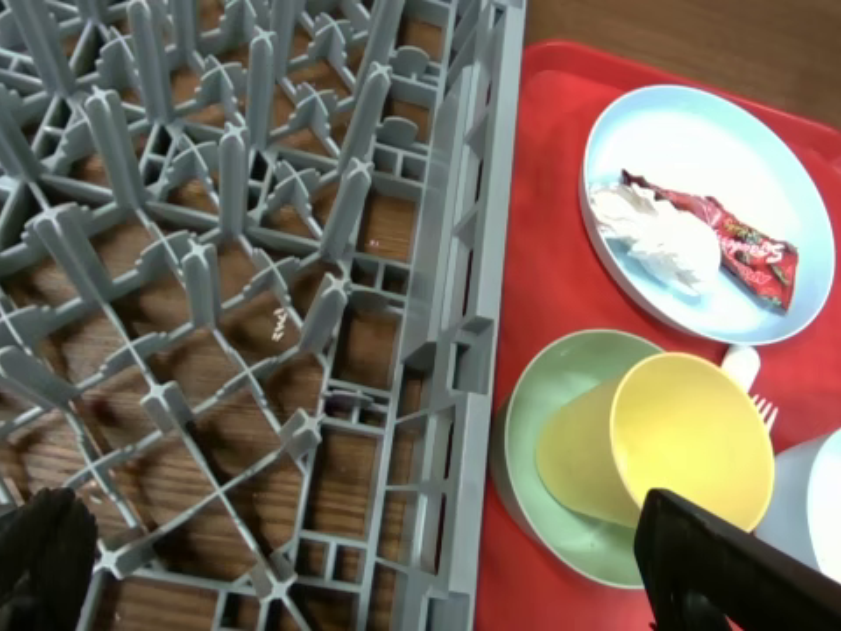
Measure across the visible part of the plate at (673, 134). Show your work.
Physical span ≈ 18.4 cm
Edges: (601, 115), (808, 322)
Apparent span = √((808 − 601)² + (322 − 115)²) = 293 px
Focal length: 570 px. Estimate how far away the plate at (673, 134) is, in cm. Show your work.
Depth = focal length × physical span ÷ apparent span = 570 × 18.4 ÷ 293 = 35.8 cm
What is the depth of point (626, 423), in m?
0.280
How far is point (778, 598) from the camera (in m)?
0.063
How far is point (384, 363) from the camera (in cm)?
30.3
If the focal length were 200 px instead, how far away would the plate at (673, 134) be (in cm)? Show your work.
Depth = focal length × physical span ÷ apparent span = 200 × 18.4 ÷ 293 = 12.6 cm
